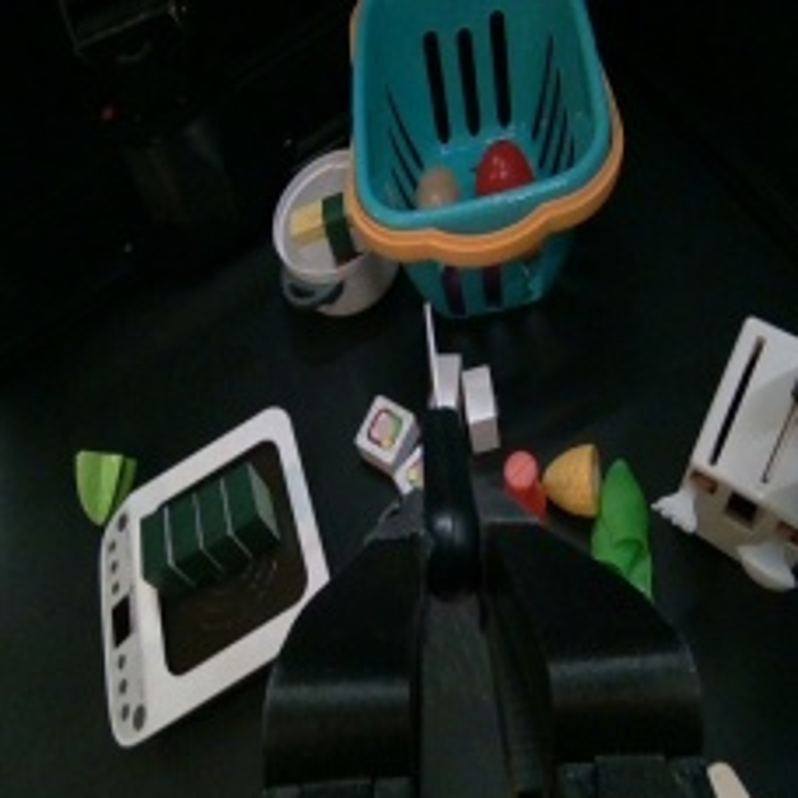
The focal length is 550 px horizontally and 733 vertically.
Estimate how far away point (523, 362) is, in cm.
44.7
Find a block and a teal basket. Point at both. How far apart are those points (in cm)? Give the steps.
Block: pixel (390, 432), depth: about 42.0 cm
Teal basket: pixel (439, 82), depth: about 51.6 cm
Difference across the image: about 25.4 cm
Depth difference = 51.6 - 42.0 = 9.6 cm
Straight-line distance = sqrt(difference across the image^2 + depth difference^2) = sqrt(25.4^2 + 9.6^2) = 27.2 cm
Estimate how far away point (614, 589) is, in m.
0.09
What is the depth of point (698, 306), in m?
0.43
